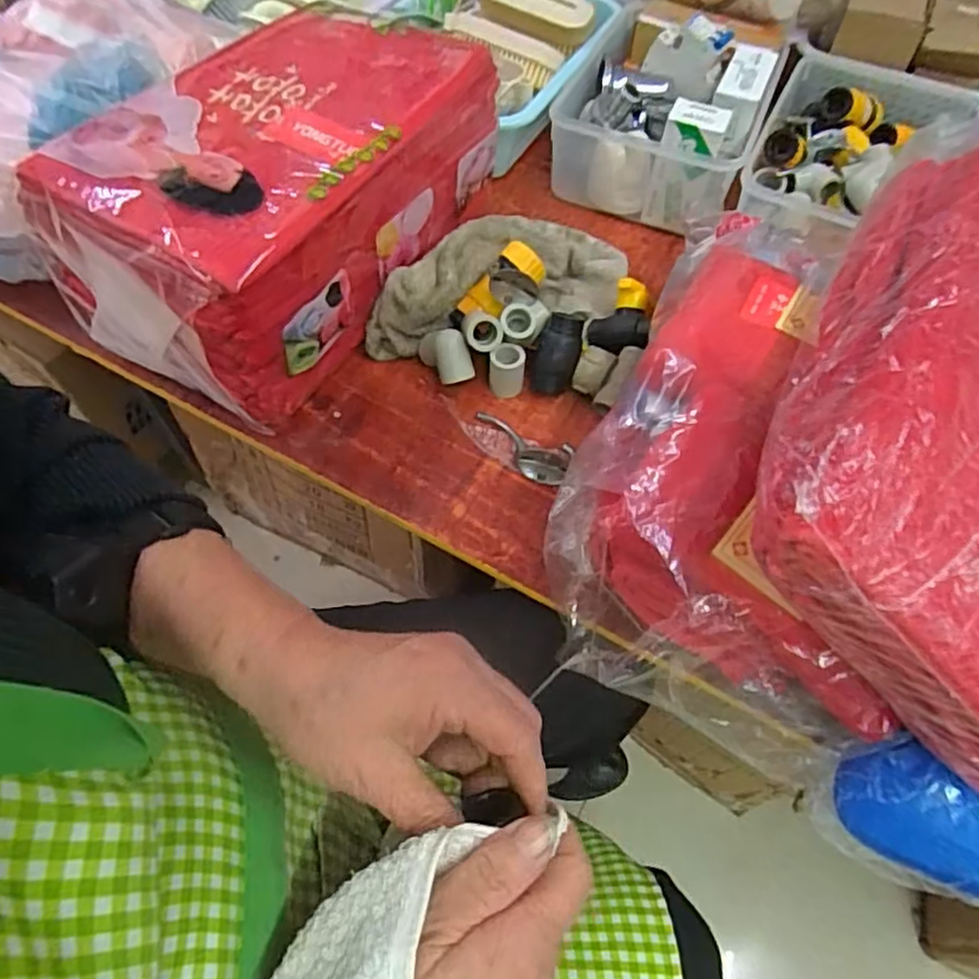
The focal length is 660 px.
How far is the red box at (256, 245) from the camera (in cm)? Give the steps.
Edges: (63, 301), (495, 65)
Actual span ~ 38.3 cm
Span in pixels = sqrt((495 - 63)**2 + (301 - 65)**2) = 492 px
Distance from the camera = focal length * actual span / span in pixels = 660 * 38.3 / 492 = 51.4 cm
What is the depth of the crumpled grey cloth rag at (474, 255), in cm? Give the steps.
Edges: (369, 319), (628, 261)
Actual span ~ 22.8 cm
Span in pixels = sqrt((628 - 369)**2 + (319 - 261)**2) = 265 px
Distance from the camera = focal length * actual span / span in pixels = 660 * 22.8 / 265 = 56.8 cm
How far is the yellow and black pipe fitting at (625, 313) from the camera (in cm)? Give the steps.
Edges: (618, 280), (618, 356)
Actual span ~ 6.0 cm
Span in pixels = 356 - 280 = 76 px
Distance from the camera = focal length * actual span / span in pixels = 660 * 6.0 / 76 = 52.1 cm
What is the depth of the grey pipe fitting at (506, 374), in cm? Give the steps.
Edges: (508, 342), (503, 399)
Actual span ~ 4.5 cm
Span in pixels = sqrt((508 - 503)**2 + (399 - 342)**2) = 57 px
Distance from the camera = focal length * actual span / span in pixels = 660 * 4.5 / 57 = 52.1 cm
